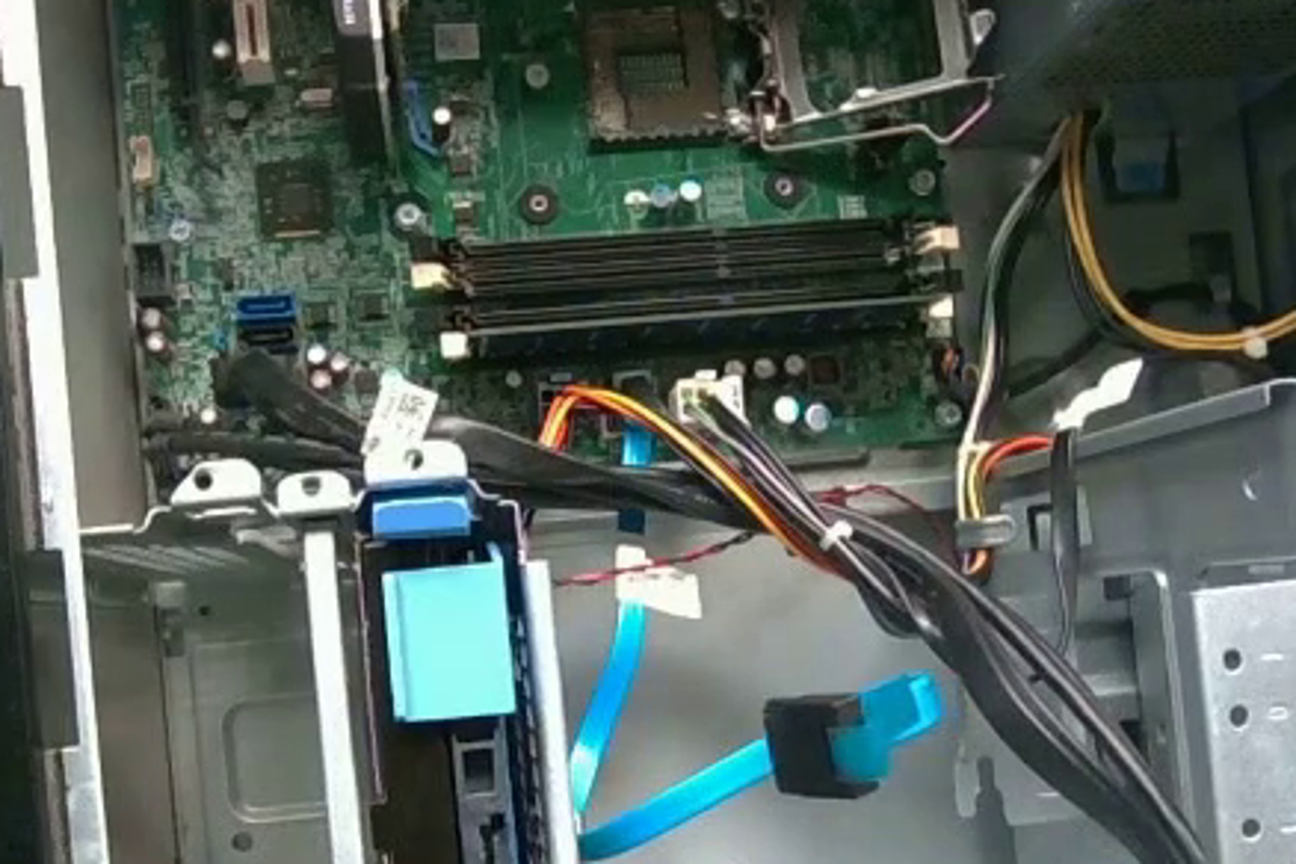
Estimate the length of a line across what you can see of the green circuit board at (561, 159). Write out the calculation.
True size ≈ 24.1 cm
Endpoints: (128, 159), (936, 159)
Apparent size = 936 − 128 = 808 px
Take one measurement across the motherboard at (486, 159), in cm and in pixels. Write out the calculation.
True size ≈ 24.3 cm
Endpoints: (125, 159), (939, 159)
Apparent size = 939 − 125 = 814 px
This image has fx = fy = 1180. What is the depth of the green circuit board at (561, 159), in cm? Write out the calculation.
Distance from the camera = focal length × true size / apparent size = 1180 × 24.1 / 808 = 35.2 cm
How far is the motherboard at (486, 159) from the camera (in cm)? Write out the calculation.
Distance from the camera = focal length × true size / apparent size = 1180 × 24.3 / 814 = 35.2 cm
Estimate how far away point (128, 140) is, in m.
0.342
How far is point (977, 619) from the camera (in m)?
0.272
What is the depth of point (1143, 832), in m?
0.240
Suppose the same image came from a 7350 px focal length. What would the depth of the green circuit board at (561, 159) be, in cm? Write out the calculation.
Distance from the camera = focal length × true size / apparent size = 7350 × 24.1 / 808 = 219.2 cm
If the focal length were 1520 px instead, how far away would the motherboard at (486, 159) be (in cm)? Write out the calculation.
Distance from the camera = focal length × true size / apparent size = 1520 × 24.3 / 814 = 45.4 cm
